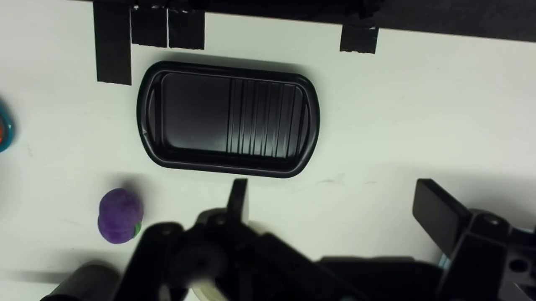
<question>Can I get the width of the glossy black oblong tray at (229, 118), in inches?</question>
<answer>6.0 inches or so.</answer>
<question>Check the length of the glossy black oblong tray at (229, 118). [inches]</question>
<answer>10.1 inches.</answer>
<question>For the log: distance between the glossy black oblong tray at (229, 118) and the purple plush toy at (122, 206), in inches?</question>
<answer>I get 8.0 inches.</answer>
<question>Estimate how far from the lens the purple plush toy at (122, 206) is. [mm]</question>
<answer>It's roughly 452 millimetres from the lens.</answer>
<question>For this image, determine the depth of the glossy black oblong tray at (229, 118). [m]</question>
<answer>It's roughly 0.458 metres from the lens.</answer>
